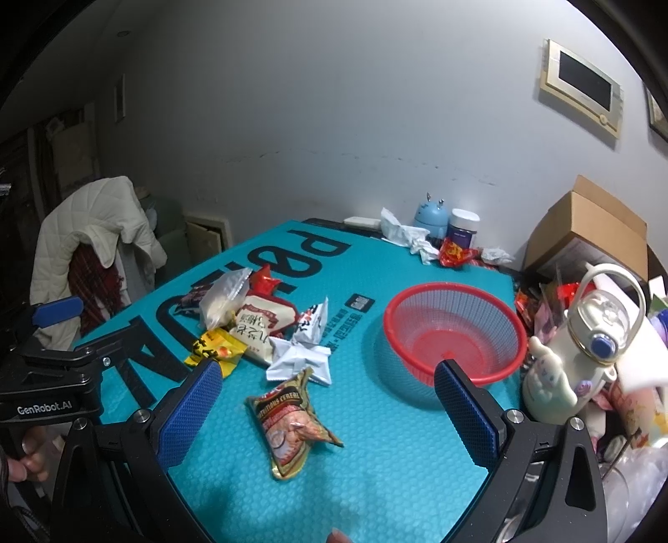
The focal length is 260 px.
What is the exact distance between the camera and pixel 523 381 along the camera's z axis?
24.2 cm

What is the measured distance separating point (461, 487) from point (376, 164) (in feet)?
2.190

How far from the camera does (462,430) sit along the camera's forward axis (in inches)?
2.93

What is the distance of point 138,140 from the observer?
115.6cm

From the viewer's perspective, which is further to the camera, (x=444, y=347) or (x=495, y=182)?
(x=495, y=182)

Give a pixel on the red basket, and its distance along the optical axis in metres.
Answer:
[455, 334], 0.333 metres

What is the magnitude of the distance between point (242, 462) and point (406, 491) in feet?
0.504

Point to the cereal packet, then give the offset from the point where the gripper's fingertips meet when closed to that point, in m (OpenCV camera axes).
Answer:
(290,422), offset (-0.032, 0.075, 0.057)

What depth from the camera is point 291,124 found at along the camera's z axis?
0.659 meters

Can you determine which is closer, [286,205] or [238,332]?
[238,332]

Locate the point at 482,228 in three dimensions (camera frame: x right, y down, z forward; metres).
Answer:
(0.374, -0.138, 0.536)

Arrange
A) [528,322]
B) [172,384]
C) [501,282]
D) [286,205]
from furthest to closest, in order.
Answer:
[286,205] > [501,282] > [528,322] > [172,384]

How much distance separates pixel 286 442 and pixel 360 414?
9.2cm

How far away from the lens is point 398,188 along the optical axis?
1.990 ft

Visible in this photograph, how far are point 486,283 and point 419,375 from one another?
0.307m

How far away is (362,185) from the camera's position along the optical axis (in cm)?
65.3

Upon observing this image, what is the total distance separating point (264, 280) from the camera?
0.399m

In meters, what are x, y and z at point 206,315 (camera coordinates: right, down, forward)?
(-0.152, 0.037, 0.292)

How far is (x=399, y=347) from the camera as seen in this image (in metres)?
0.246
